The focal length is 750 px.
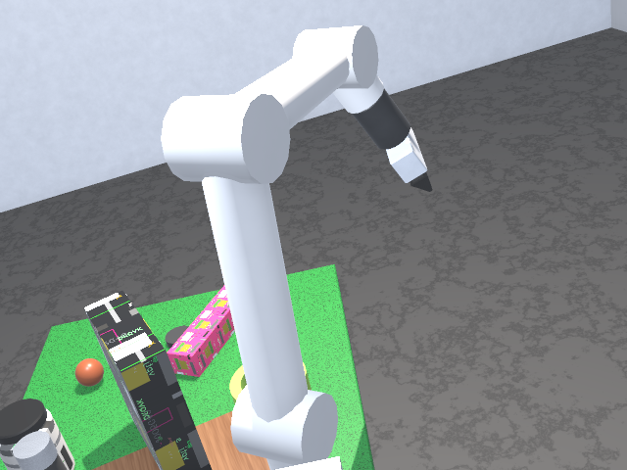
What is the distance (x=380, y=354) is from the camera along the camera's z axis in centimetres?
248.3

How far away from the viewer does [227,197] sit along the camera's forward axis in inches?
26.05

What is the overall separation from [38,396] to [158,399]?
1.293 ft

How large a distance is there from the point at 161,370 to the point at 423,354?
66.03 inches

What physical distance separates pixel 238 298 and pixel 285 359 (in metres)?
0.081

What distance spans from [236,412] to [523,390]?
1.613 metres

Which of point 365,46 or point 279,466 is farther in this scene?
point 365,46

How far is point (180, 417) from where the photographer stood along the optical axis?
90.0 centimetres

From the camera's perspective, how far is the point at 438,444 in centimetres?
209.7

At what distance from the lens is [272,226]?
2.270 feet

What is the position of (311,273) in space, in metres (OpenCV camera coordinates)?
(-0.004, 0.068, 1.319)

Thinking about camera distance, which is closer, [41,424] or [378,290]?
[41,424]

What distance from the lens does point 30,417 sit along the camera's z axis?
3.126 ft

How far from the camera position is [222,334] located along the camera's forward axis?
1.184 metres

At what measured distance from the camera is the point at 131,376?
848 millimetres

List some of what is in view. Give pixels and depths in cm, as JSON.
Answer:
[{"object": "ball", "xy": [89, 372], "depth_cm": 114.5}, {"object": "box", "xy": [203, 338], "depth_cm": 114.6}]

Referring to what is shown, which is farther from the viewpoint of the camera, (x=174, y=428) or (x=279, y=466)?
(x=174, y=428)

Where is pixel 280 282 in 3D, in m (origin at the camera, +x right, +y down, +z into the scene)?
(-0.031, 0.045, 0.709)
